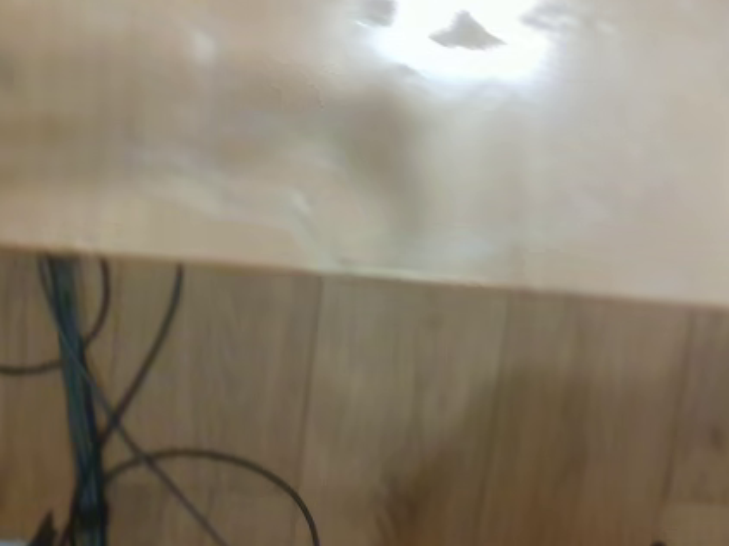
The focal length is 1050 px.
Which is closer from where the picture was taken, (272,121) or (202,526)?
(272,121)

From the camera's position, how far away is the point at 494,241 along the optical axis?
292 mm

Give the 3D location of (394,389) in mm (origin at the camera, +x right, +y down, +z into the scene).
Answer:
(10, 39, 352)

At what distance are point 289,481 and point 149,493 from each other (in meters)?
0.046

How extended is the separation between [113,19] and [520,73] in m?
0.107

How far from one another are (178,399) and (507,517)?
0.395ft

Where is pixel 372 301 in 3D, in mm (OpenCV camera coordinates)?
(3, 9, 346)

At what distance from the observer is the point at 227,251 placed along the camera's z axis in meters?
0.285

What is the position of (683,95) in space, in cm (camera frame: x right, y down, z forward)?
(8.5, -4.7, 28.3)

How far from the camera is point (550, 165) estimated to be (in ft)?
0.944

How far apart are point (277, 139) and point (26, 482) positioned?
0.493ft

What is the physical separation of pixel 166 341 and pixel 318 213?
0.086 meters

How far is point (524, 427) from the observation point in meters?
0.361

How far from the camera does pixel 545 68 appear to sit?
282 mm

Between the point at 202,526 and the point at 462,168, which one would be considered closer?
the point at 462,168

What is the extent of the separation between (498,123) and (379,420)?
11.7cm

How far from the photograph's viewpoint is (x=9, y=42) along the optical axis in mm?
267

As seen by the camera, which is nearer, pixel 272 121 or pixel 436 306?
pixel 272 121

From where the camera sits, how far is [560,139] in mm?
286

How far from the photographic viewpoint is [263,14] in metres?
0.274

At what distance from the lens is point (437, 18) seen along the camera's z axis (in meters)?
0.278
